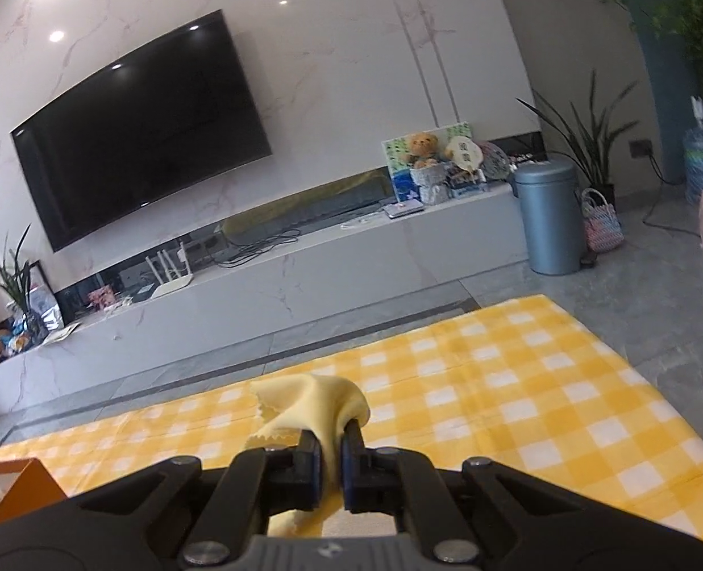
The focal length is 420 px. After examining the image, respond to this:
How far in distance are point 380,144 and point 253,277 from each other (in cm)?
73.7

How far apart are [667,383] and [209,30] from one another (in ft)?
6.096

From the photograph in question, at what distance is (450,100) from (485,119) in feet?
0.556

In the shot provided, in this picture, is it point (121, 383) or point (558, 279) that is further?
point (121, 383)

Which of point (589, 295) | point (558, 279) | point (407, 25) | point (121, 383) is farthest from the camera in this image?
point (121, 383)

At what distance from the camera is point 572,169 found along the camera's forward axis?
128.7cm

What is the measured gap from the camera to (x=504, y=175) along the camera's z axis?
1.638 metres

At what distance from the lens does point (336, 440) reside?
0.118 m

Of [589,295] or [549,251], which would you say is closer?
[589,295]

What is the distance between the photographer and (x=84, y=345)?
1.657 meters

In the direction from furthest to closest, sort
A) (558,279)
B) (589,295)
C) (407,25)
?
(407,25), (558,279), (589,295)

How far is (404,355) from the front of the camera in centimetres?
46.2

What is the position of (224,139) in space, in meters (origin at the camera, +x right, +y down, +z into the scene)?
(-0.487, -0.578, 1.547)

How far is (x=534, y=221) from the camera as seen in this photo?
4.580 ft

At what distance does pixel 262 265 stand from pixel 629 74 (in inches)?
76.75

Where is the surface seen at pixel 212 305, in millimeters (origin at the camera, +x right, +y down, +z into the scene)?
(-547, 75, 1619)

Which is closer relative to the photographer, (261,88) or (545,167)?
(545,167)

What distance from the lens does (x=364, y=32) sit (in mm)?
1516

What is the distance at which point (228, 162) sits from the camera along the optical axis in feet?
5.180

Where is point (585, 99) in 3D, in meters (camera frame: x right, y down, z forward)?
(1.071, -0.878, 1.610)

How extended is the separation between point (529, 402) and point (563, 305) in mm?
1019

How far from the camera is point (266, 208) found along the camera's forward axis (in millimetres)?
1753

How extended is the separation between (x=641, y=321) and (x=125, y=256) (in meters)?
2.027
